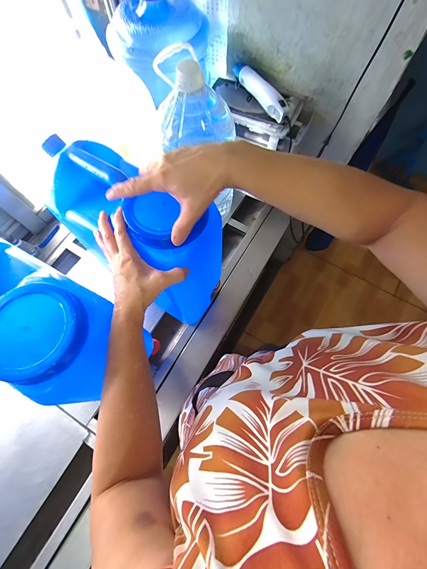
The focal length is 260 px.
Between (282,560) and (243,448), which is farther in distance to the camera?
(243,448)

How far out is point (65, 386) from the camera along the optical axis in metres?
0.351

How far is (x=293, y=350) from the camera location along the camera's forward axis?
295mm

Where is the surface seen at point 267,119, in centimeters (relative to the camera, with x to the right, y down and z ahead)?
(14.3, -44.0, 68.9)

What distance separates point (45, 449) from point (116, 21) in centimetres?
108.8

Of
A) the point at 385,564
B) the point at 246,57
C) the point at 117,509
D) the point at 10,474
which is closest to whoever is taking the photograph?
the point at 385,564

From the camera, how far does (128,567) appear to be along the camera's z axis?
0.568 feet

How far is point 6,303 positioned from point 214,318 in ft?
1.739

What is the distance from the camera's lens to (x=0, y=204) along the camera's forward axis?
2.433 ft

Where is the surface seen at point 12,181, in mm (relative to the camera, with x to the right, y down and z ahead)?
(-633, -326, 814)

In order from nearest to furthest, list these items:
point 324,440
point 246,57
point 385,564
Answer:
point 385,564 < point 324,440 < point 246,57

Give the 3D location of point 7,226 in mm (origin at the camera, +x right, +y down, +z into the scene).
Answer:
(-644, -182, 806)

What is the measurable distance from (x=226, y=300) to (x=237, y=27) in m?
0.718

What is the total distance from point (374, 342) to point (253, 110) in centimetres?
70.0

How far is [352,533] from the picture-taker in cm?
12.8

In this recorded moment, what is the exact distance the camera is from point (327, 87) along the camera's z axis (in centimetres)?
67.2

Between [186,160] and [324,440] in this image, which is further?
[186,160]

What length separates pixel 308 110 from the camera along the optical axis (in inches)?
29.10

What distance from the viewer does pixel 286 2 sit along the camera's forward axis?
1.866ft

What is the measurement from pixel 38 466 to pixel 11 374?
52.8cm

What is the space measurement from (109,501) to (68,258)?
2.582 ft

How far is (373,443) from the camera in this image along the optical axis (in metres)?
0.166
